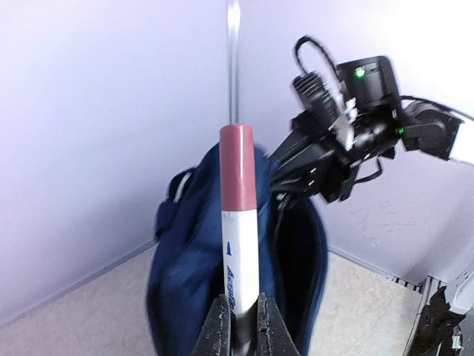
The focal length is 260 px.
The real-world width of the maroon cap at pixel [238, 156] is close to 1.2 centimetres.
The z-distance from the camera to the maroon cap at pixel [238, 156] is 8.9 centimetres.
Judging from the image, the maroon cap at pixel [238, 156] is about 3.0 centimetres long.
